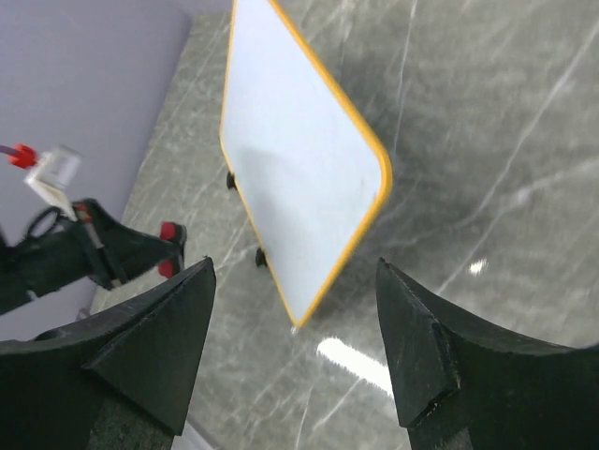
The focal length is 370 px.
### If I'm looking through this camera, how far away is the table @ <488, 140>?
Estimated at 0.400 meters.

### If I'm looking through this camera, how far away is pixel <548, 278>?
0.340 meters, roughly.

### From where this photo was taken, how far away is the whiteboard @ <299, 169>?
Its depth is about 0.372 meters.

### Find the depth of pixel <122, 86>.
Around 0.770 meters.

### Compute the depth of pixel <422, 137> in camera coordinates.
The depth is 0.445 meters.

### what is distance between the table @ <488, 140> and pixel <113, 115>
Around 0.725 meters, point to point.

